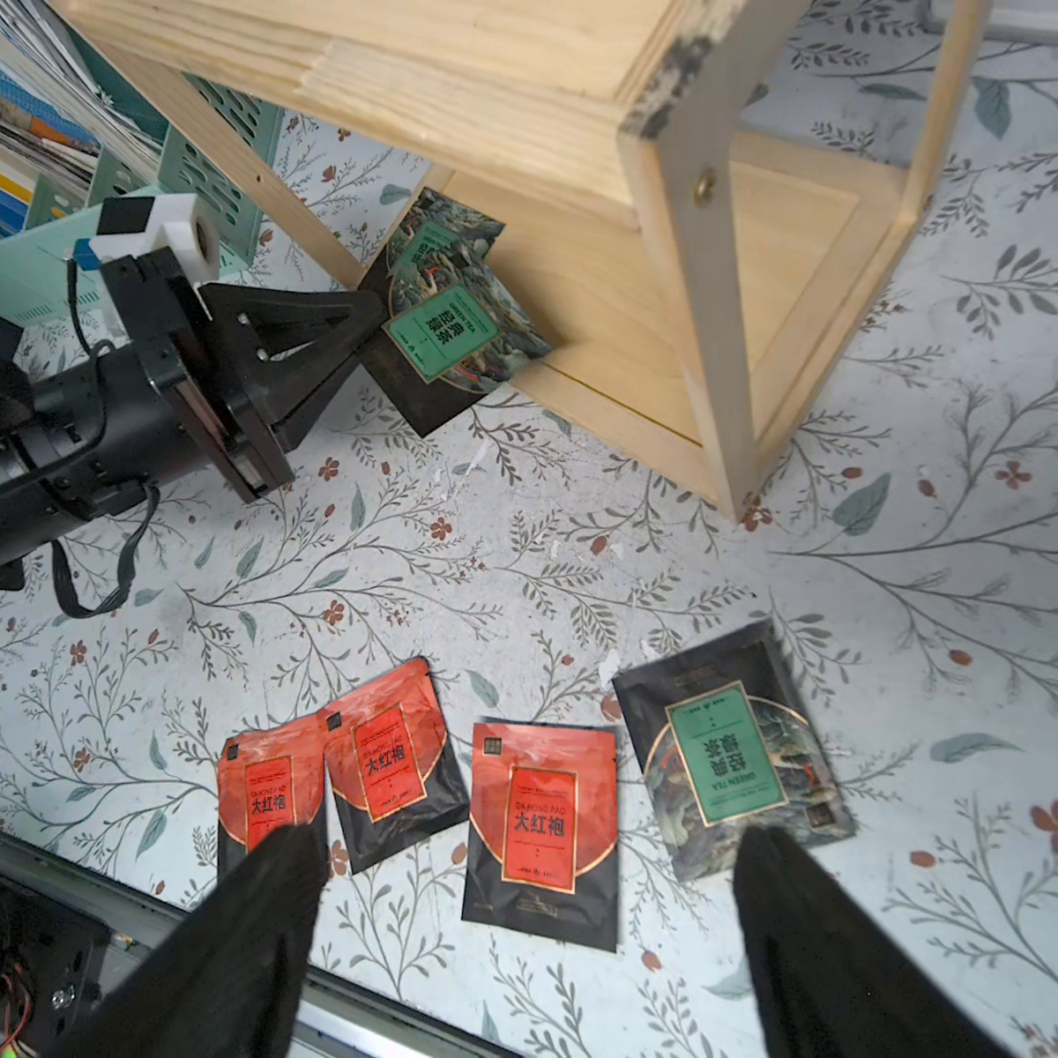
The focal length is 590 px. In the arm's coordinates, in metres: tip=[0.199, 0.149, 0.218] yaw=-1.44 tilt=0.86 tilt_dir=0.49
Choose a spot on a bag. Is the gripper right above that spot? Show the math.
Bag: at (543, 769)
Where the gripper would land: (704, 778)
Gap right in the picture: about -0.080 m
Gap up in the picture: about 0.002 m
Picture right, in the arm's axes = (cos(yaw), sin(yaw)) = (cos(-1.44), sin(-1.44)) = (0.130, -0.991)
Picture up, in the arm's axes = (-sin(yaw), cos(yaw)) = (0.991, 0.130)
Move = gap right * picture right + gap up * picture up = -0.080 * (0.130, -0.991) + 0.002 * (0.991, 0.130) = (-0.008, 0.080) m
Goal = tip + move = (0.199, 0.149) + (-0.008, 0.080) = (0.191, 0.229) m
Distance to move = sqrt((-0.008)^2 + 0.080^2) = 0.080 m
Lined up (within 0.02 m)? 0.080 >= 0.02, so no
